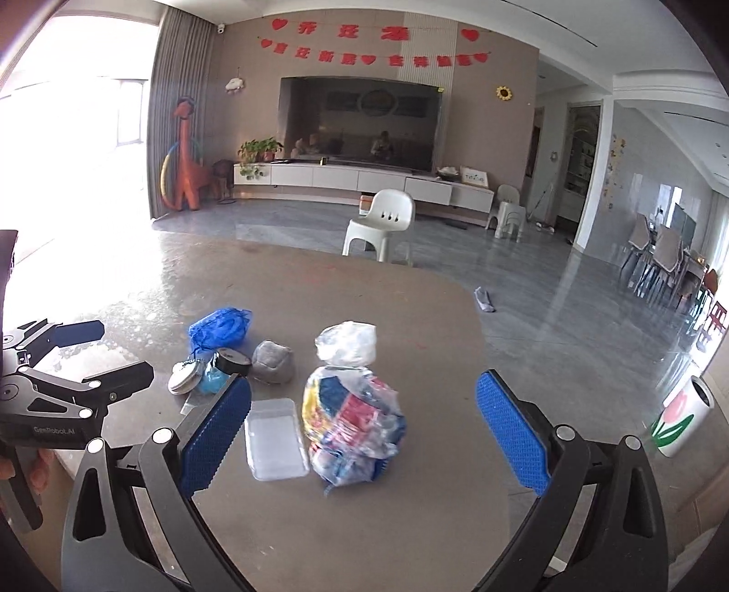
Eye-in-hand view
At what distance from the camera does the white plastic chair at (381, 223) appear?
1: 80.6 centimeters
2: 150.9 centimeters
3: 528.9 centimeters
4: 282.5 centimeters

2

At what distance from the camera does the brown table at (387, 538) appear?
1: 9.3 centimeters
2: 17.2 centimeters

2

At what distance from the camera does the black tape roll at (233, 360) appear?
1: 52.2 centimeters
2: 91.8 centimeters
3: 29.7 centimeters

3

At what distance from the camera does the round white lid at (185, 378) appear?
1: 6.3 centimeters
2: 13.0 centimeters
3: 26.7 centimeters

3

